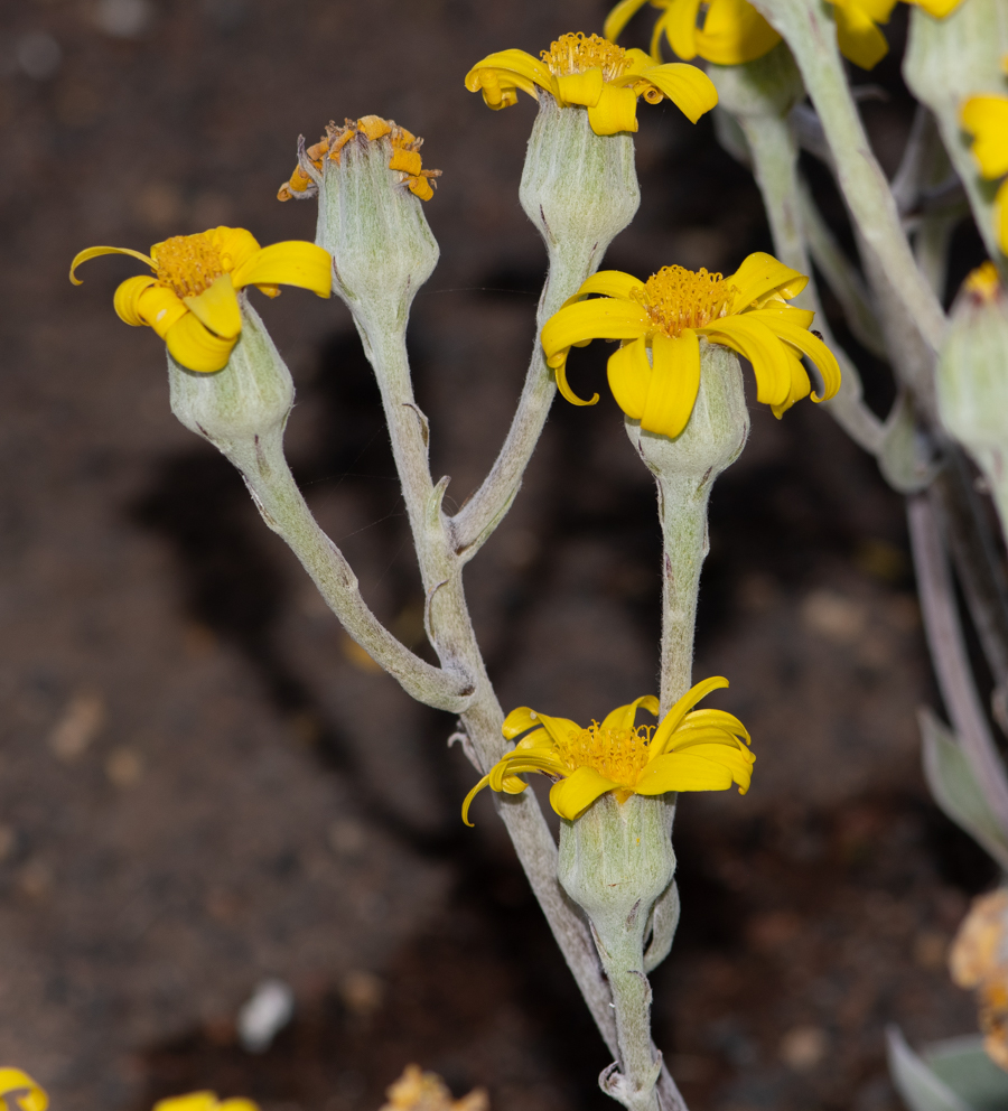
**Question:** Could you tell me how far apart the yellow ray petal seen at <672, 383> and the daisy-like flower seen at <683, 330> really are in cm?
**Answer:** 0.5 centimetres

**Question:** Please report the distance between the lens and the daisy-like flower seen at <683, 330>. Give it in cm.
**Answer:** 14.4 centimetres

